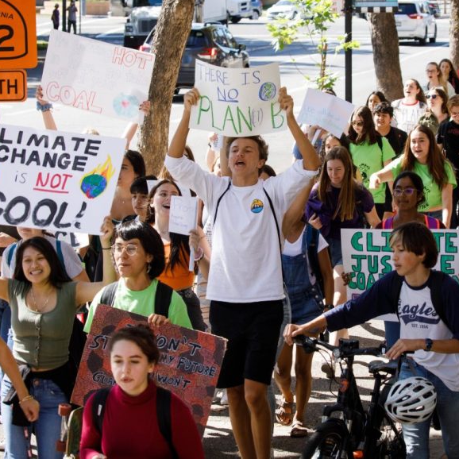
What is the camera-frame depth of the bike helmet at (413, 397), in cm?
552.3
